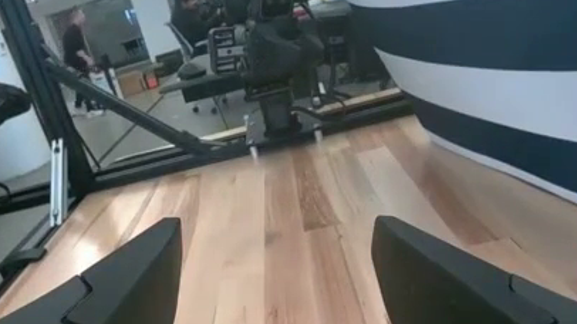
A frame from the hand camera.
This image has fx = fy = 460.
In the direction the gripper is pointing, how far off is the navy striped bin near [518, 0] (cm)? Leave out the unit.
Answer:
22.2
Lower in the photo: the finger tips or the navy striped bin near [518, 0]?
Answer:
the finger tips
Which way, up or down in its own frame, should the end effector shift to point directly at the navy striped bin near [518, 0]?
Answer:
up
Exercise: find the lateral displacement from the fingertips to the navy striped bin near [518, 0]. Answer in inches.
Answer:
6.9 to the right
